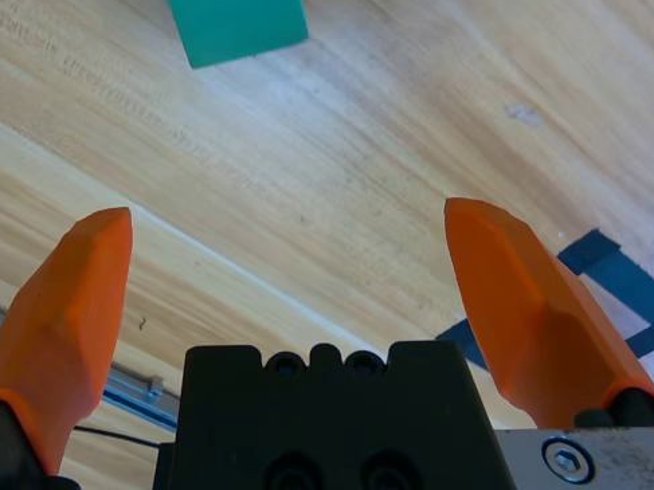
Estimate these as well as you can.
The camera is 20.9 cm above the tabletop.
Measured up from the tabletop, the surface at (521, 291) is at 13.2 cm.
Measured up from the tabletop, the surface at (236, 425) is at 16.8 cm.
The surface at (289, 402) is 16.5 cm above the tabletop.
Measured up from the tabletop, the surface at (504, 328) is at 13.1 cm.
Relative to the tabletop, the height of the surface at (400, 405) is 16.5 cm.
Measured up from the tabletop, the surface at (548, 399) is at 14.7 cm.
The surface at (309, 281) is 0.0 cm above the tabletop.
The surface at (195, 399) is 16.4 cm above the tabletop.
